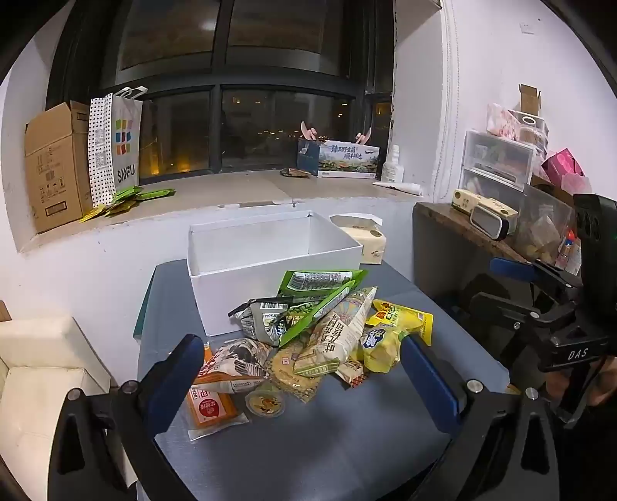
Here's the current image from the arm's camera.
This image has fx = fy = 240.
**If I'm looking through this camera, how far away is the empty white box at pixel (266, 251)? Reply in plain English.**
Its depth is about 54.7 cm.

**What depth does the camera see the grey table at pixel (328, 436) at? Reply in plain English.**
The grey table at pixel (328, 436) sits about 22.9 cm away.

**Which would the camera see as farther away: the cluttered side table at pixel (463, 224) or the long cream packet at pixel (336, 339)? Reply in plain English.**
It's the cluttered side table.

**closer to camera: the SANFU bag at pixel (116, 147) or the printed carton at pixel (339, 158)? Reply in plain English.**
the SANFU bag

